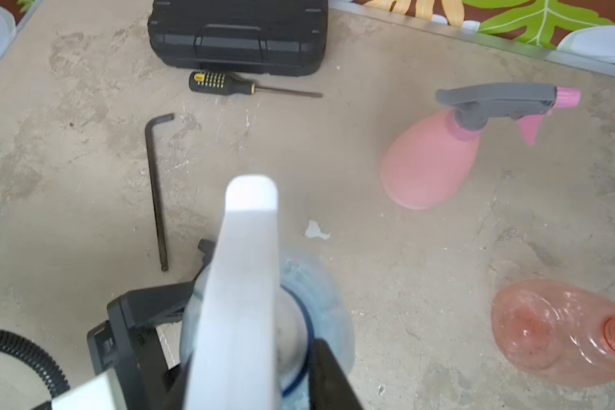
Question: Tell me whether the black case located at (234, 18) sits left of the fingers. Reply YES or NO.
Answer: YES

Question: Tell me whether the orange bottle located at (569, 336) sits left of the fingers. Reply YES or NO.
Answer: NO

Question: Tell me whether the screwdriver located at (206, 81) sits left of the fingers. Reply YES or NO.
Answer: YES

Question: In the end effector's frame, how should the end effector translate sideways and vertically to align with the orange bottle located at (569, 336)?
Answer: Go 261 mm right and 167 mm down.

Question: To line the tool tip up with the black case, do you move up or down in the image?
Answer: Direction: up.

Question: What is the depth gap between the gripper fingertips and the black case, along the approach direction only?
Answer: Around 439 mm to go.

